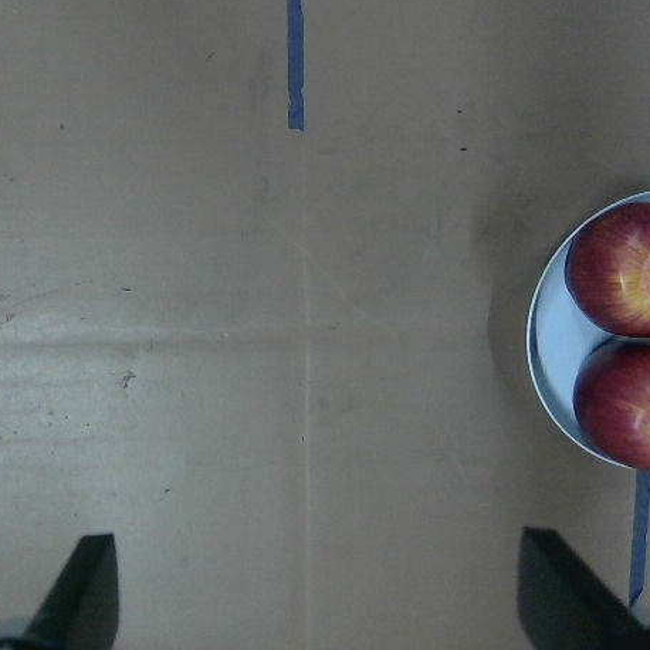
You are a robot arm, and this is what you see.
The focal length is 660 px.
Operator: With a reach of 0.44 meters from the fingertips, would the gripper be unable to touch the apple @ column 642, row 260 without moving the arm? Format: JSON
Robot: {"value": false}
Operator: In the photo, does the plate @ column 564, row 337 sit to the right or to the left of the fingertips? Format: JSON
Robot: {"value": "right"}
